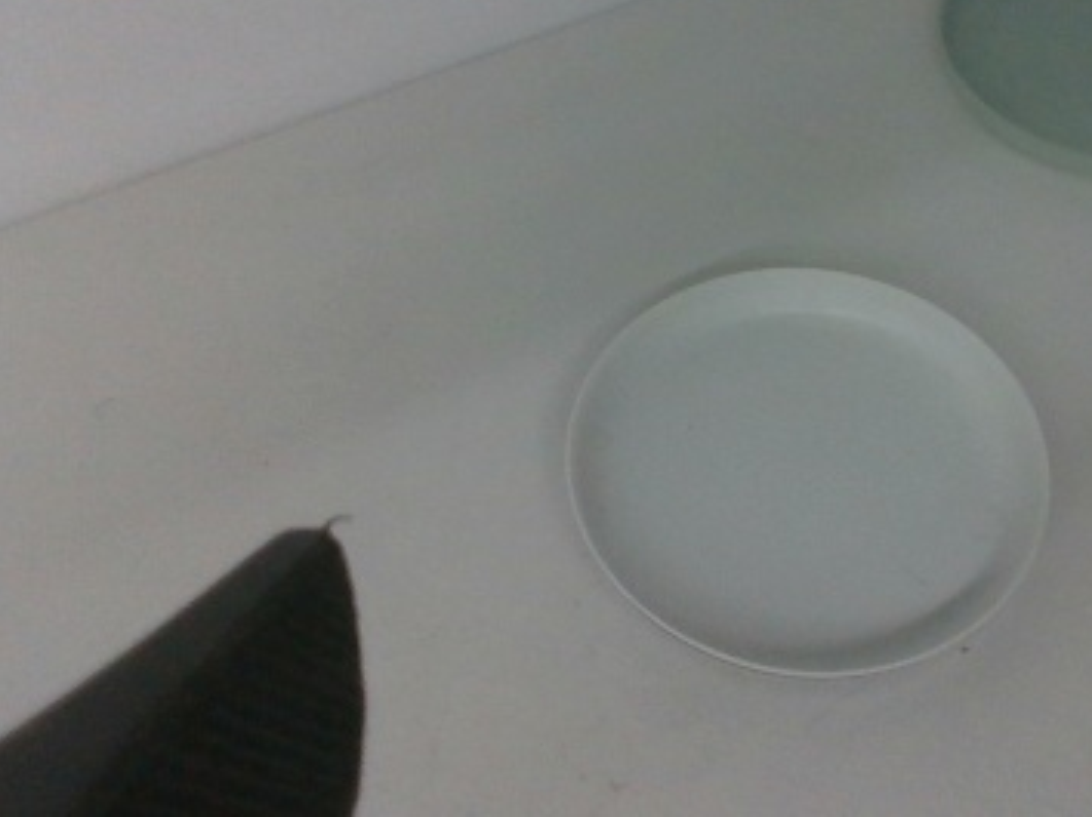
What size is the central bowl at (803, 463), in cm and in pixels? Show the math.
Real size ≈ 18.8 cm
Edge pixels: (569, 473), (1047, 473)
Apparent size = 1047 − 569 = 478 px
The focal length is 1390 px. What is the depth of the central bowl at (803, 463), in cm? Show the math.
Depth = focal length × real size ÷ apparent size = 1390 × 18.8 ÷ 478 = 54.7 cm
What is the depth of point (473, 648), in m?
0.507
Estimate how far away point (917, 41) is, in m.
0.729
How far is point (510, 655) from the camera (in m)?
0.505
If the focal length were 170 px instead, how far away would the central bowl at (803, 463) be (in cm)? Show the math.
Depth = focal length × real size ÷ apparent size = 170 × 18.8 ÷ 478 = 6.7 cm
